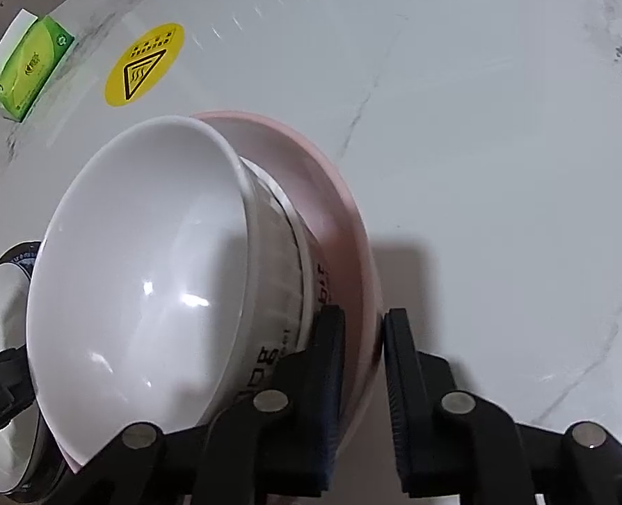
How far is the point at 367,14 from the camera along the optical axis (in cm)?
25.2

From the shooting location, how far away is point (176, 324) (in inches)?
6.63

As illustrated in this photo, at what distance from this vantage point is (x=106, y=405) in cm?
14.2

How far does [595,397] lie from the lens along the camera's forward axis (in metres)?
0.137

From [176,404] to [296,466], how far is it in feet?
0.336

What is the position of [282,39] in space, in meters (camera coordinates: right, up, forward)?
(-0.024, 0.150, 0.276)

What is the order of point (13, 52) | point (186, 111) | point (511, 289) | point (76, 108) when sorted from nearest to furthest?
point (511, 289)
point (186, 111)
point (76, 108)
point (13, 52)

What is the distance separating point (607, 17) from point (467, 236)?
16.8 cm

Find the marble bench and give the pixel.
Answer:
(507, 113)

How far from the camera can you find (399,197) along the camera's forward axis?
0.660ft

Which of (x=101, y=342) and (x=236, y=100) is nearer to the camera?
(x=101, y=342)

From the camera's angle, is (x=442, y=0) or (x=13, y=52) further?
(x=13, y=52)

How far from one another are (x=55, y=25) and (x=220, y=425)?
574mm

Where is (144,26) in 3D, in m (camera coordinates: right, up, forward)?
(-0.182, 0.229, 0.378)

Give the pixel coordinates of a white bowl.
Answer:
[145, 273]

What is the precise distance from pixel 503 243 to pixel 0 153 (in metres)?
0.579

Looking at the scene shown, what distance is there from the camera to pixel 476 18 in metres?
0.216

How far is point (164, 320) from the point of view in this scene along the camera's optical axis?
168 millimetres

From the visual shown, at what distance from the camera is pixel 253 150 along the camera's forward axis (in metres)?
0.151
